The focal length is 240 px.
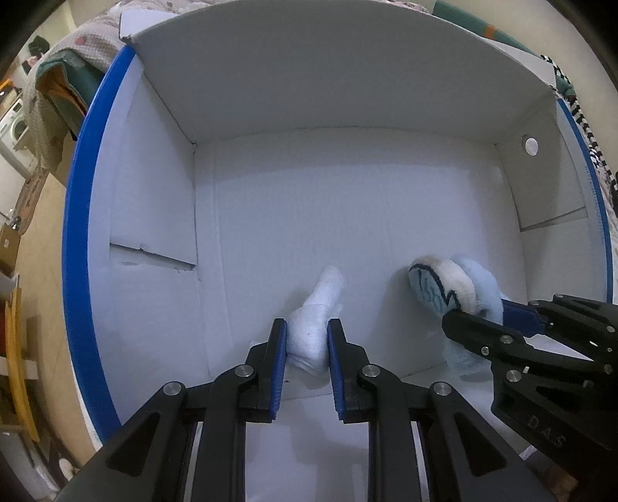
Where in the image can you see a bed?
(50, 77)

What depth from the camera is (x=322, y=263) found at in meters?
0.17

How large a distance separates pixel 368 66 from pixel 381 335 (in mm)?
188

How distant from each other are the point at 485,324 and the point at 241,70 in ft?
0.66

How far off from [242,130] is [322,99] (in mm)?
69

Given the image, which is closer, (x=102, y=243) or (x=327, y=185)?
(x=102, y=243)

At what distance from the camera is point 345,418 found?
0.214 ft

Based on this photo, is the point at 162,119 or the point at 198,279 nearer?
the point at 162,119

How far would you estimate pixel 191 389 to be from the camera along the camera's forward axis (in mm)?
68

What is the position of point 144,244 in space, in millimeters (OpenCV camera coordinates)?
(-78, -9, 95)

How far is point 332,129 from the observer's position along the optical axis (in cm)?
17.9

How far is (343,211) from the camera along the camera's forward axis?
0.566 ft

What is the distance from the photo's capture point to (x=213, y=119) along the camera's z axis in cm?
14.6

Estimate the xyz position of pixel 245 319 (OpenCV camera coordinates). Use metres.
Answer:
(-0.043, 0.040, 0.162)

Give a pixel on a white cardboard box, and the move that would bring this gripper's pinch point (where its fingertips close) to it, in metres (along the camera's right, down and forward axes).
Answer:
(348, 216), offset (0.031, -0.069, 0.042)

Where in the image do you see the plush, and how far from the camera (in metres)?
[452, 286], 0.123 metres

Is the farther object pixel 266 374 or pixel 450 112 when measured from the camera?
pixel 450 112

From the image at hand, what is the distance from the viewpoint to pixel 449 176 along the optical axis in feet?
0.59

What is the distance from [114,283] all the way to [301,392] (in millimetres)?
138

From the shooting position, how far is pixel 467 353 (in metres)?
0.11
